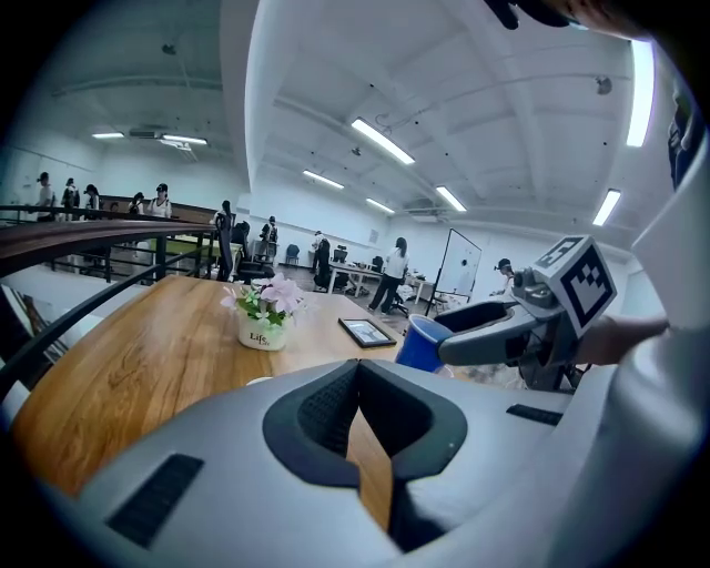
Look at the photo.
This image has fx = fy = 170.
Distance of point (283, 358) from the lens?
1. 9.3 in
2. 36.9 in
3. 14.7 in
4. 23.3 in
3. 14.7 in
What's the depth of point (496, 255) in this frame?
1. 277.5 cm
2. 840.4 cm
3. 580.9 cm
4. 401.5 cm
4. 401.5 cm
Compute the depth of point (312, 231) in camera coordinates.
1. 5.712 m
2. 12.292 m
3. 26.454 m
1. 5.712 m
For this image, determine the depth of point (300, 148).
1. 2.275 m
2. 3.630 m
2. 3.630 m
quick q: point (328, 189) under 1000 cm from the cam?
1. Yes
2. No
1. Yes
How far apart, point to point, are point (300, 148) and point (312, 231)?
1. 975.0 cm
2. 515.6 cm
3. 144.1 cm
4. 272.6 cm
4. 272.6 cm
